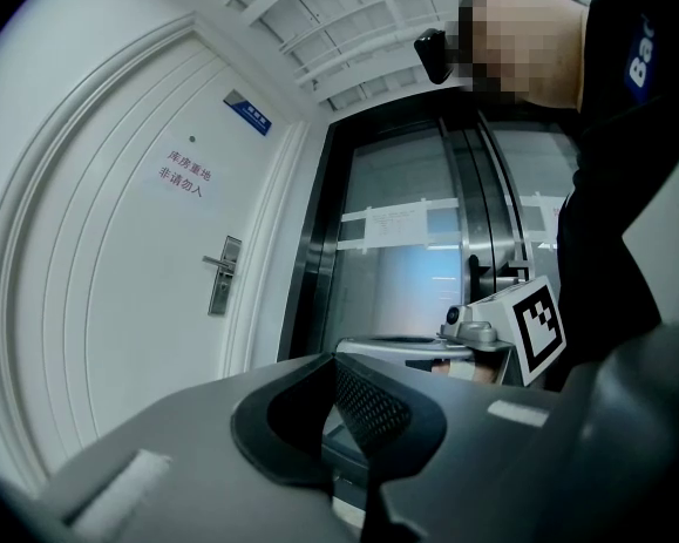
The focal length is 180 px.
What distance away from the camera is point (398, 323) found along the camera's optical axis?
71.8 centimetres

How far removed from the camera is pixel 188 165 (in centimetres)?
47.3

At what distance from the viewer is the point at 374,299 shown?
2.618 feet

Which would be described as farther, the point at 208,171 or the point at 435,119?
the point at 435,119

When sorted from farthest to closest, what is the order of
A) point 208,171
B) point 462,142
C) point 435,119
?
point 435,119
point 462,142
point 208,171

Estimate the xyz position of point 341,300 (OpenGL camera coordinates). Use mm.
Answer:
(12, -146, -872)

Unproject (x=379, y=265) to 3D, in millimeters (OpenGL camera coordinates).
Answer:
(190, 28, -832)

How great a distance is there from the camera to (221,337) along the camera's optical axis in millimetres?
606

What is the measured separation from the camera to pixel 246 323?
2.199ft

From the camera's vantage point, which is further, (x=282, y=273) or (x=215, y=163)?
(x=282, y=273)

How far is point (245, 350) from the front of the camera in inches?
25.89

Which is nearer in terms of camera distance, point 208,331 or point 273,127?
point 208,331

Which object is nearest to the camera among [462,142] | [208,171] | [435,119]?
[208,171]

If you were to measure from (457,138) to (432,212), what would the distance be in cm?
53.3

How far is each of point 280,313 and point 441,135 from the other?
1.403m

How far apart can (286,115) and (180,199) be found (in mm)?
851

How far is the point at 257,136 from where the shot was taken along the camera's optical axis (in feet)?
2.362

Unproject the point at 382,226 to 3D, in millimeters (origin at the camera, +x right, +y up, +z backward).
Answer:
(222, 227, -876)

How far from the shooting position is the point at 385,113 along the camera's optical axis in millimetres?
1057

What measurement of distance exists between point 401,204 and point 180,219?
97.8 centimetres

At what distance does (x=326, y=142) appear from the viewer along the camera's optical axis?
3.758 ft

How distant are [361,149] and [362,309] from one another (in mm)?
1111

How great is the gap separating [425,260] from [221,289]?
33.78 inches
